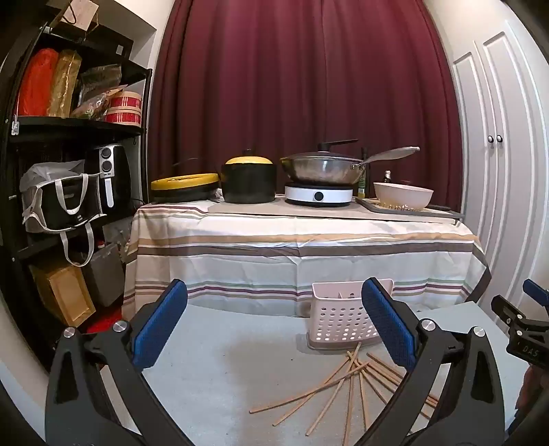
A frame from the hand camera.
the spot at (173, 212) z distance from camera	0.685 meters
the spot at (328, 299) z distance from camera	0.367 meters
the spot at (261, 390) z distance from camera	0.296 meters
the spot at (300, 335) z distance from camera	0.449 meters
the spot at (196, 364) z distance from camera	0.345 meters
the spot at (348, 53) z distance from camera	0.813 meters
